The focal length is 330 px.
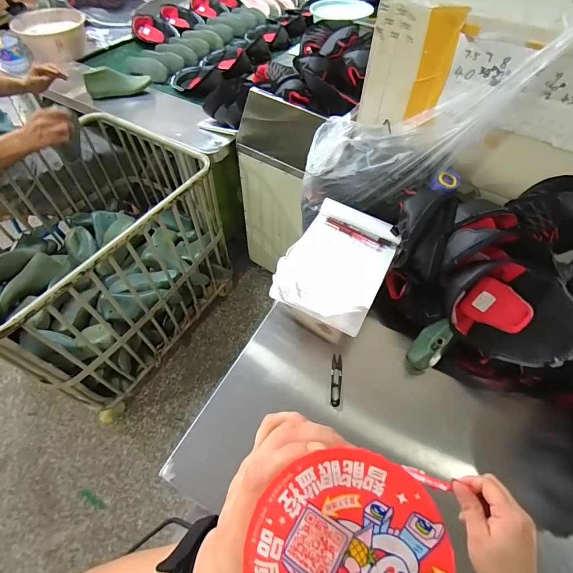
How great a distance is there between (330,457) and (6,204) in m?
1.48

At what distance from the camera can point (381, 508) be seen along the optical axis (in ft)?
0.49

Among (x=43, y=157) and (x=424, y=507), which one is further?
(x=43, y=157)

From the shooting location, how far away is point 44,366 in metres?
0.88

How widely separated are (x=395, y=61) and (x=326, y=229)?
14.09 inches

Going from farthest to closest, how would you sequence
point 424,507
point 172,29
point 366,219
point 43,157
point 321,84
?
point 172,29 > point 43,157 > point 321,84 > point 366,219 > point 424,507

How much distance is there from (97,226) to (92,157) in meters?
0.27

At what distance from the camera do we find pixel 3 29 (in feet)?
4.62

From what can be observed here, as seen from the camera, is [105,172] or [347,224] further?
[105,172]

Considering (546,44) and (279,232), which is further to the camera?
(279,232)

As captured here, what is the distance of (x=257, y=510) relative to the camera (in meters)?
0.15

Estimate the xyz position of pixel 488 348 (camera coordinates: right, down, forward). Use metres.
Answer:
(0.396, 0.121, 0.658)

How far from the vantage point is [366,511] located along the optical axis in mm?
150

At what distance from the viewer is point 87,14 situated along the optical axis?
1.73 metres

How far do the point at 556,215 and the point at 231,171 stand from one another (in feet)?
4.00

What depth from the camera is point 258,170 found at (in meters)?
1.20

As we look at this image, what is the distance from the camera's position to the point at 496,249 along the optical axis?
2.040ft

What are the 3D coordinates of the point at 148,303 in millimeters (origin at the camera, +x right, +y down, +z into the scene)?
(-460, 57, 1103)

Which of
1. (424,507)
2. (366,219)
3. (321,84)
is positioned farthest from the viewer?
(321,84)

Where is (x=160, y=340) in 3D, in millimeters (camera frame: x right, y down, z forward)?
(-487, 206, 1273)

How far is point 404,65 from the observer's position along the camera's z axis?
25.89 inches

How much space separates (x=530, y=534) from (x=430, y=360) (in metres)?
0.34

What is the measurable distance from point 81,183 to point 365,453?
152.6cm
